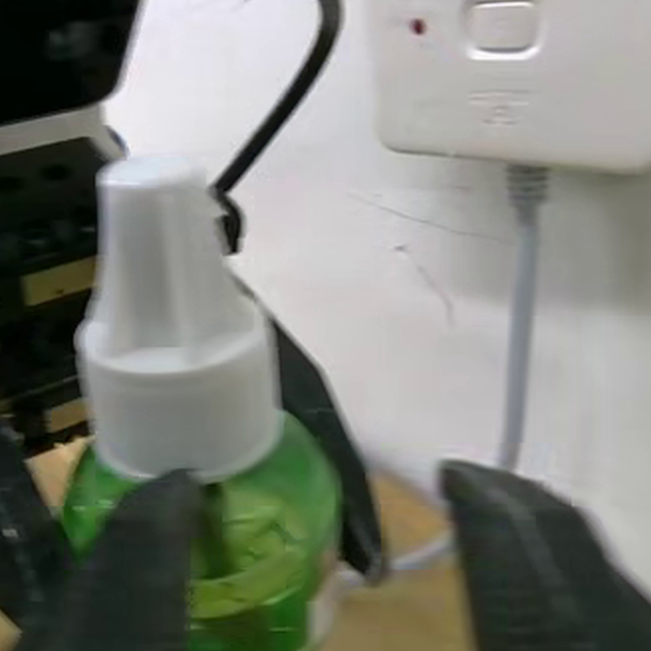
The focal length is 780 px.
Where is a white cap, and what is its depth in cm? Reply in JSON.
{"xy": [177, 350], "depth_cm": 10.1}
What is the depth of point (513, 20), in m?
0.19
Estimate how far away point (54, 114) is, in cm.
14.8
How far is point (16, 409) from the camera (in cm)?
16.6
